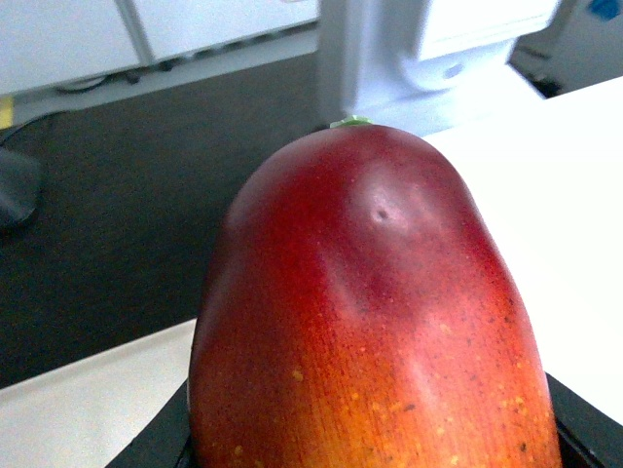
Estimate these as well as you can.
what's the real distance the mango near <370, 322> to the spot at <132, 146>
About 438 mm.
Hey, which is nearer the camera, the mango near <370, 322> or the spot at <356, 20>?
The mango near <370, 322> is the nearer one.
Depth estimate for the spot at <64, 191>, please.
The camera is 392 mm from the spot at <64, 191>.
what is distance of the spot at <399, 111> to the camera
The spot at <399, 111> sits about 347 mm away.
Estimate the distance between the camera and the spot at <132, 146>.
Roughly 425 mm.
Estimate how far from the lens the spot at <373, 142> is.
75 mm.
What's the depth of the spot at <192, 191> in this frame?
387 mm or so.
